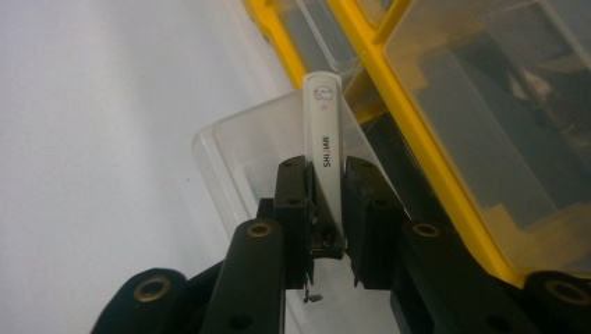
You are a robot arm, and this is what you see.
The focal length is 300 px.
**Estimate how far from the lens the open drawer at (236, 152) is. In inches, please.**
5.6

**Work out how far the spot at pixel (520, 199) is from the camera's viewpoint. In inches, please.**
4.2

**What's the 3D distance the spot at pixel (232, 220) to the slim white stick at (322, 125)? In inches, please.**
2.6

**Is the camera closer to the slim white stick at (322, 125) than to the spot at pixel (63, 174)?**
yes

